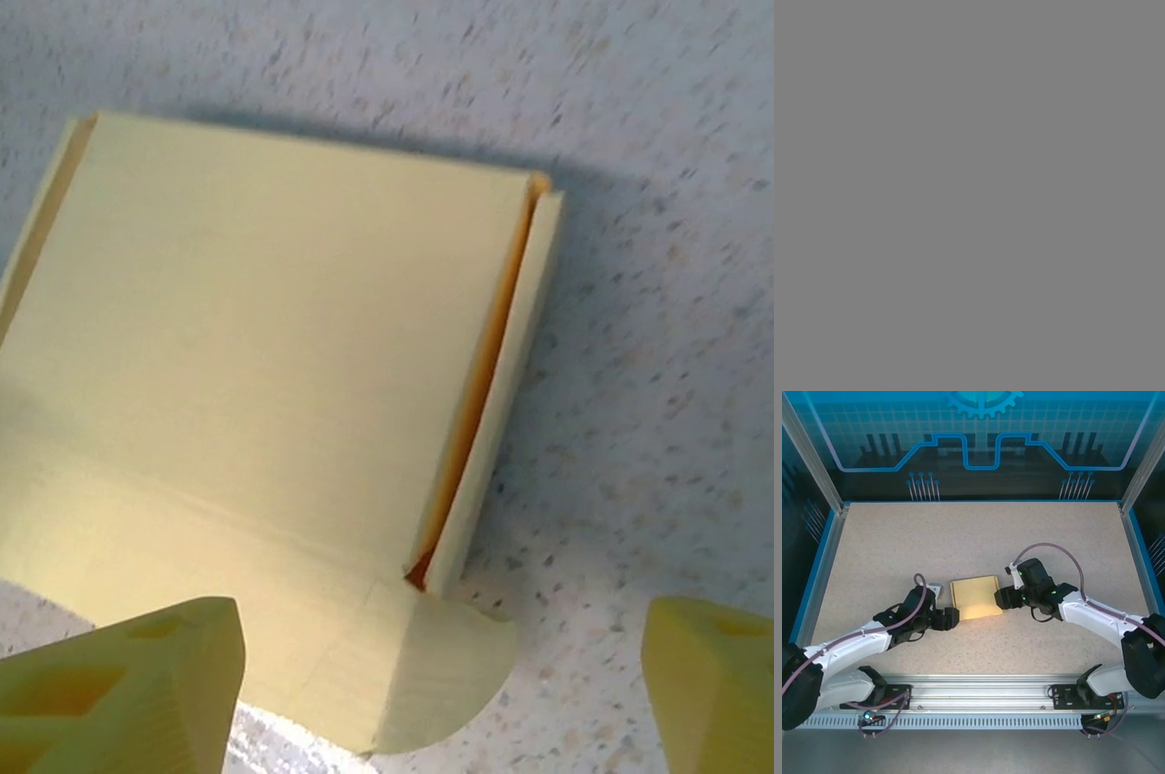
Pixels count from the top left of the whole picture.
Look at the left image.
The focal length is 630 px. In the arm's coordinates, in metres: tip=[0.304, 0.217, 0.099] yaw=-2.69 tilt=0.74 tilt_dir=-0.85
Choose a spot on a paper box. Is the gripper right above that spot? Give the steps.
Paper box: at (239, 390)
Where the gripper would land: (514, 594)
Offset right in the picture ≈ -0.064 m
Offset up in the picture ≈ 0.052 m
Picture right, in the arm's axes = (cos(yaw), sin(yaw)) = (cos(-2.69), sin(-2.69)) = (-0.900, -0.436)
Picture up, in the arm's axes = (-sin(yaw), cos(yaw)) = (0.436, -0.900)
Move = offset right * picture right + offset up * picture up = -0.064 * (-0.900, -0.436) + 0.052 * (0.436, -0.900) = (0.080, -0.019) m
Target = tip + move = (0.304, 0.217) + (0.080, -0.019) = (0.384, 0.198) m
Distance to move = sqrt(0.080^2 + (-0.019)^2) = 0.082 m
Lined up (within 0.02 m)? 0.082 >= 0.02, so no
